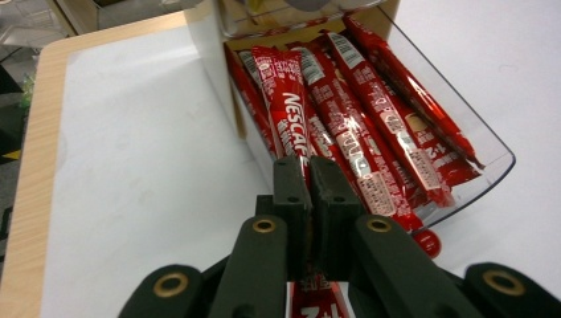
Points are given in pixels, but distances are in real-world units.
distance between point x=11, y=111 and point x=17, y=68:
34.3cm.
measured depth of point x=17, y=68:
136.1cm.
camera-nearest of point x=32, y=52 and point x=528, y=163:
Point x=528, y=163.
